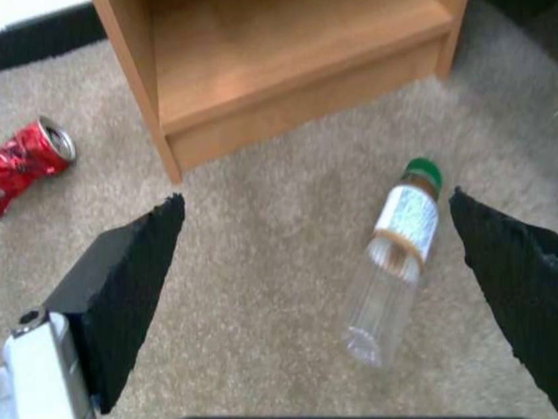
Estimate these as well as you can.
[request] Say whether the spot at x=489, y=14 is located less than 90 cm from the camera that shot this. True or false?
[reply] true
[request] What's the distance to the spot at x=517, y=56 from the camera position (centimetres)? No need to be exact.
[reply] 45 cm or so.
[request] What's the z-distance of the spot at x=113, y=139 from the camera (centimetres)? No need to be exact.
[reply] The spot at x=113, y=139 sits about 47 cm away.
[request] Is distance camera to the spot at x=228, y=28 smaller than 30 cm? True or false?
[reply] false
